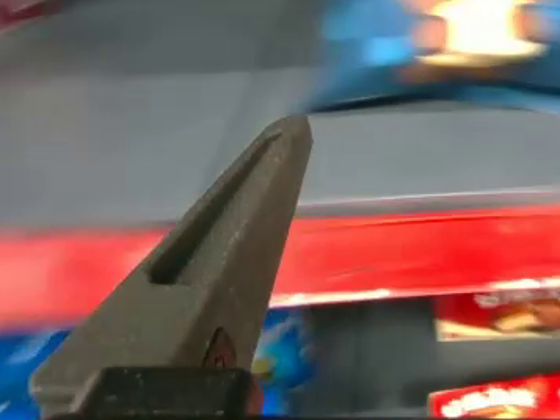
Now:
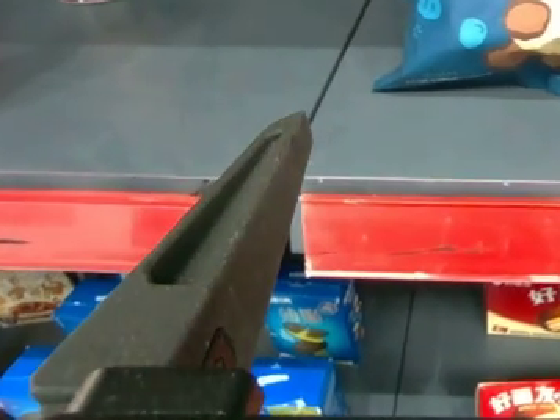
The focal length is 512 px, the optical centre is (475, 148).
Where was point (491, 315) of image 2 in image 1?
[442, 324]
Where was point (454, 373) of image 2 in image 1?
[409, 384]
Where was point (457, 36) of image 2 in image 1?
[373, 55]
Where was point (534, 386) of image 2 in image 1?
[483, 389]
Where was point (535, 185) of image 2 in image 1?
[458, 196]
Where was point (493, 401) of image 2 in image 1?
[445, 409]
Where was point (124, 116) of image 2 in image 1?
[29, 156]
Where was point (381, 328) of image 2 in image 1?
[334, 347]
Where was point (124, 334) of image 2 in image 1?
on the gripper
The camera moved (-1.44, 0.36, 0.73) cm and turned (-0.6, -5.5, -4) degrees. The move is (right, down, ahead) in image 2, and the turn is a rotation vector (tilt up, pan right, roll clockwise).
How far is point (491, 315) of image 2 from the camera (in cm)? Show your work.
Same point in image 1: (442, 324)
Lens distortion: small
With the camera's turn undone = (442, 324) rotated by (0.6, 5.5, 4) degrees = (479, 317)
Disparity in x = 479 − 491 = -12 px
Pixels from centre = 479 − 475 = 4 px
Depth = (focal length × move right − pixels from centre × move ahead) ÷ disparity = (512 × (-1.44) − 4 × 0.73) ÷ (-12) = (-737.28 − 2.92) ÷ (-12) = -740.2 ÷ (-12) = 61.7 cm
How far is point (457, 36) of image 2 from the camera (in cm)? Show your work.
Same point in image 1: (373, 55)
Lens distortion: small
With the camera's turn undone = (373, 55) rotated by (0.6, 5.5, 4) degrees = (430, 46)
Disparity in x = 430 − 457 = -27 px
Pixels from centre = 430 − 475 = -45 px
Depth = (focal length × move right − pixels from centre × move ahead) ÷ disparity = (512 × (-1.44) − (-45) × 0.73) ÷ (-27) = (-737.28 − (-32.85)) ÷ (-27) = -704.43 ÷ (-27) = 26.1 cm
